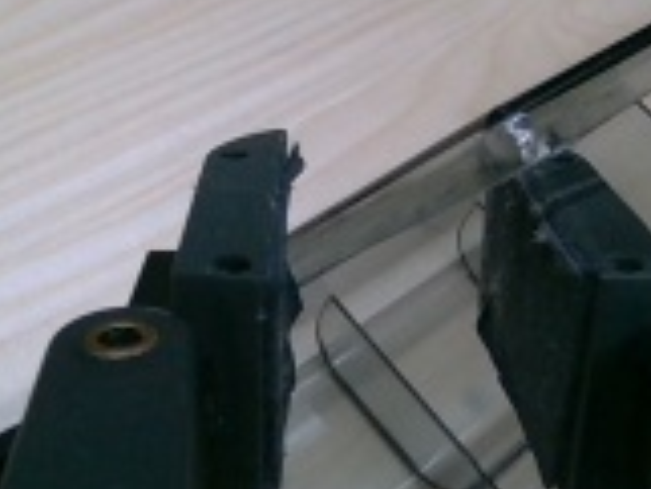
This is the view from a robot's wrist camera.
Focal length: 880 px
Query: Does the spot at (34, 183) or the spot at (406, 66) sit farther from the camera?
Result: The spot at (406, 66) is more distant.
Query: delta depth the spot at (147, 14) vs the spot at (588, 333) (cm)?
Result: 21.9 centimeters farther.
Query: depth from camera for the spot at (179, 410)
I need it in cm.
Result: Somewhere near 6.9 centimeters.
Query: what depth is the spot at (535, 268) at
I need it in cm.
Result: 9.1 centimeters.
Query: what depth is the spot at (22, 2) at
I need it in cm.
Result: The camera is 28.8 centimeters from the spot at (22, 2).
